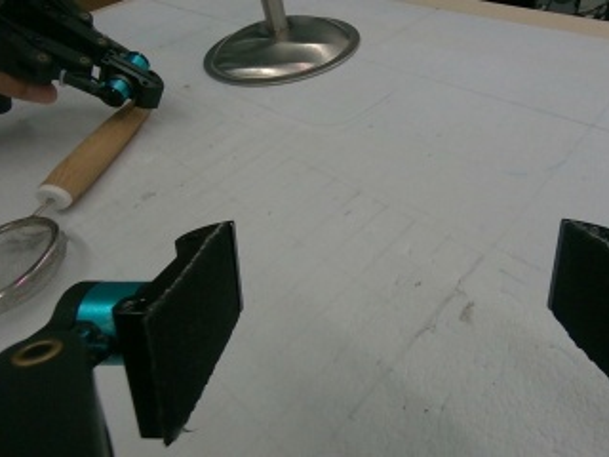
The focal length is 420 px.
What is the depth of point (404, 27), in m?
0.398
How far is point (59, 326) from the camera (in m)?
0.070
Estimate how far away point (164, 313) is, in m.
0.068
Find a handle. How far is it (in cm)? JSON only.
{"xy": [75, 174], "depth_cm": 25.5}
